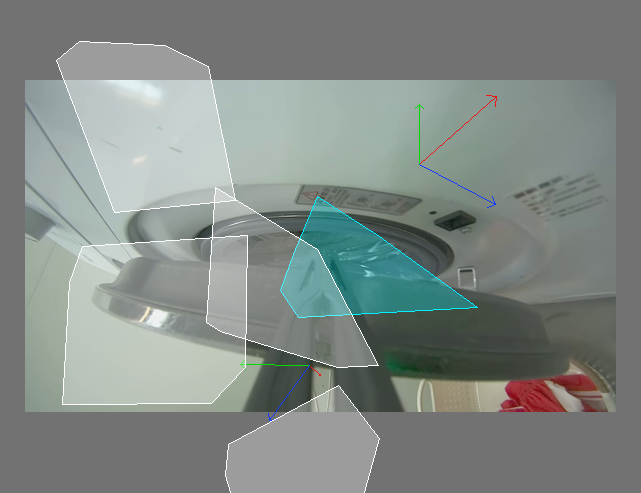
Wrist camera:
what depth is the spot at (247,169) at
Approximately 12.2cm.
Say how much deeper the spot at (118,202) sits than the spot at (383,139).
Approximately 5.7cm.
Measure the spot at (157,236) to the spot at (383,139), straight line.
Approximately 23.6cm.
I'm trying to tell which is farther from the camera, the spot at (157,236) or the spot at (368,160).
The spot at (157,236).
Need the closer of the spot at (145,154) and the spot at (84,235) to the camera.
The spot at (145,154).
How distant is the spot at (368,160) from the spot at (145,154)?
Approximately 11.7cm.
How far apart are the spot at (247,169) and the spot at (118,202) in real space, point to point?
Approximately 11.3cm.
